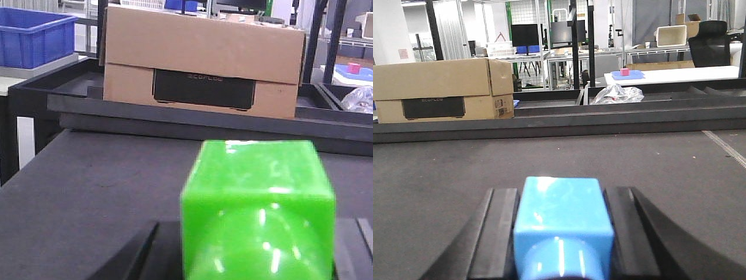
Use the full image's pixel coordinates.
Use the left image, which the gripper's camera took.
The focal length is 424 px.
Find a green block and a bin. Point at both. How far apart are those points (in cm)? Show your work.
Green block: at (258, 189), depth ≈ 9.0 cm
Bin: at (26, 36), depth ≈ 140.9 cm
Offset in the image plane ≈ 79.4 cm
Depth offset = 140.9 - 9.0 = 131.9 cm
Distance = sqrt(offset in the image plane^2 + depth offset^2) = sqrt(79.4^2 + 131.9^2) = 154.0 cm
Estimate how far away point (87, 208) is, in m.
0.68
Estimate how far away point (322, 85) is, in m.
1.92
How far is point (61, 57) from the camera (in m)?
1.66
